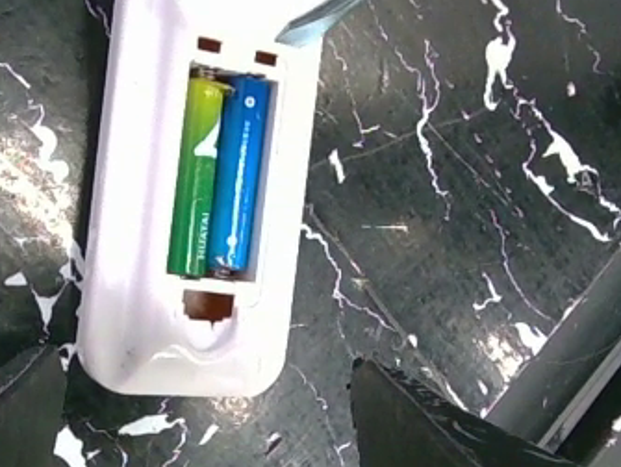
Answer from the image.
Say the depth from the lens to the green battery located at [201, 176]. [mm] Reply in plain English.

The depth of the green battery located at [201, 176] is 156 millimeters.

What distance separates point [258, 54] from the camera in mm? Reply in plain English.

In camera coordinates, point [258, 54] has a depth of 160 millimeters.

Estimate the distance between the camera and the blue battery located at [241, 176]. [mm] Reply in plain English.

The camera sees the blue battery located at [241, 176] at a depth of 161 millimeters.

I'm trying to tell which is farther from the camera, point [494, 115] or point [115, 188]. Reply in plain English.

Out of point [494, 115] and point [115, 188], the one further from the camera is point [494, 115].

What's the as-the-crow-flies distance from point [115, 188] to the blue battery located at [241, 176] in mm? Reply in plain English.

distance from point [115, 188] to the blue battery located at [241, 176] is roughly 28 millimeters

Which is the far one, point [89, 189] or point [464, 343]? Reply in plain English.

Out of point [89, 189] and point [464, 343], the one further from the camera is point [464, 343].

